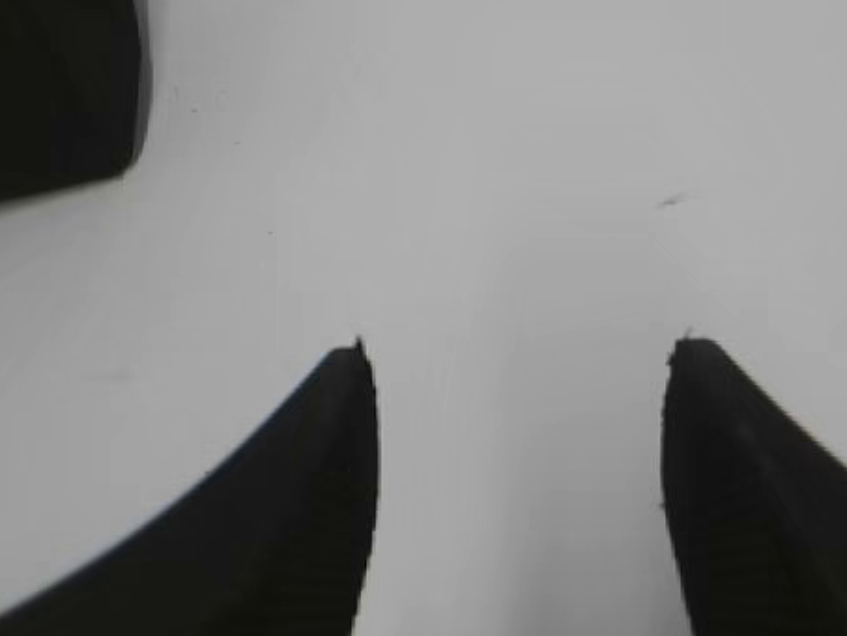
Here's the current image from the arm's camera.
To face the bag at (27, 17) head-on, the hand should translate 175 millimeters to the left and 4 millimeters up.
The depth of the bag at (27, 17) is 333 millimeters.
